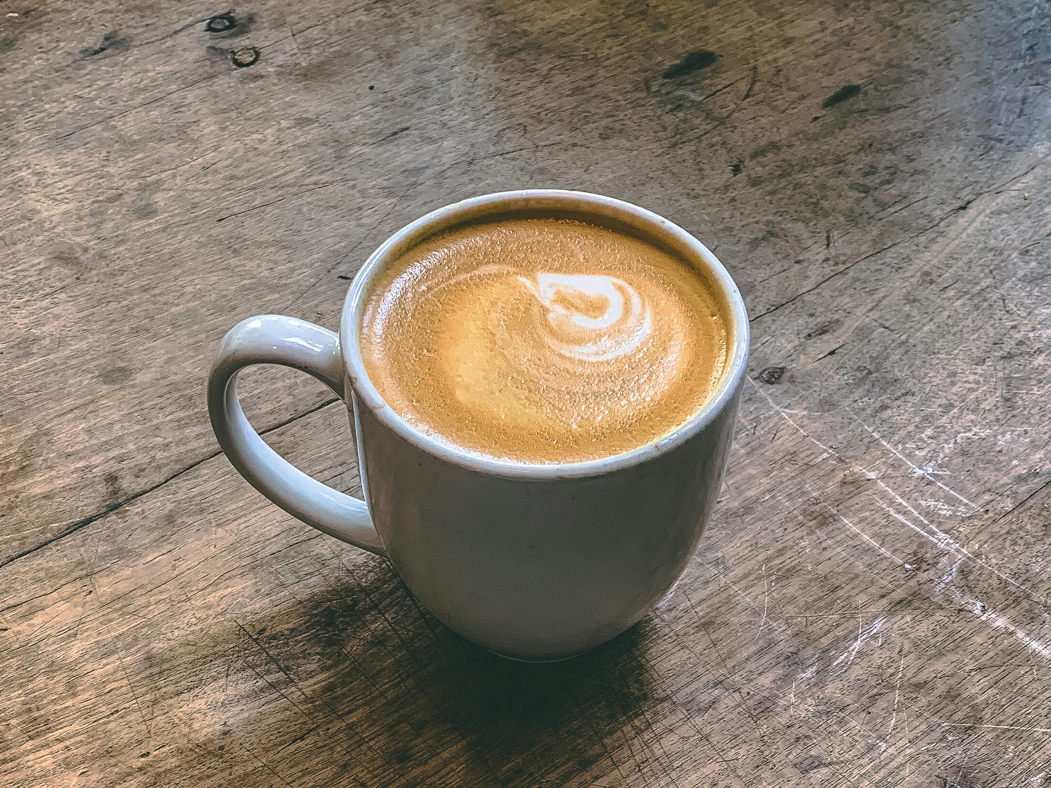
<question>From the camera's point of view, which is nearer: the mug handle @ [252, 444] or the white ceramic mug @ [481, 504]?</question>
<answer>The white ceramic mug.</answer>
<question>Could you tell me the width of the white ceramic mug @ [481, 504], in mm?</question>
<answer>96mm.</answer>
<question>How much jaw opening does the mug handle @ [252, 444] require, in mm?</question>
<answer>30mm.</answer>
